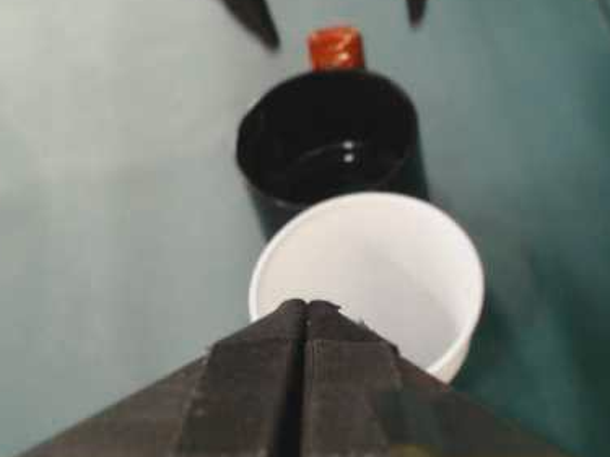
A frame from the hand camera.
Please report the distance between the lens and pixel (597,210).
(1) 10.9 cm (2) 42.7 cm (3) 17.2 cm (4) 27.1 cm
2
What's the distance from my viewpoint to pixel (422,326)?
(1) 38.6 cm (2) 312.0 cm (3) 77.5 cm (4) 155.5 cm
1
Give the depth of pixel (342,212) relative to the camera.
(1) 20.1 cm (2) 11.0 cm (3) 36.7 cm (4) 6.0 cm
3
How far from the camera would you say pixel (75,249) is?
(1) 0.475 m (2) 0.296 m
1
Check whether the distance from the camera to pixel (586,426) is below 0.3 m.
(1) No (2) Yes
1
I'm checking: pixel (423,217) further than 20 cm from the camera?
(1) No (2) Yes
2
